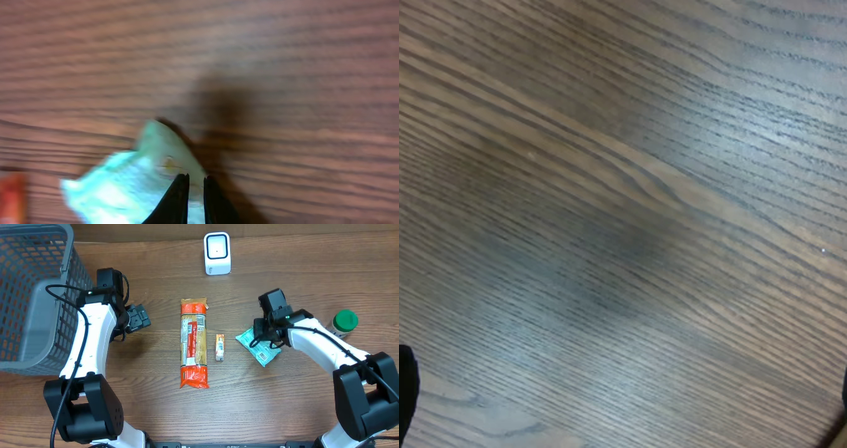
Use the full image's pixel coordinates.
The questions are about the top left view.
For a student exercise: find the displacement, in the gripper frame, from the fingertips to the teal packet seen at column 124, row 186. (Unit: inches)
left by 1.7, down by 0.8, forward by 0.7
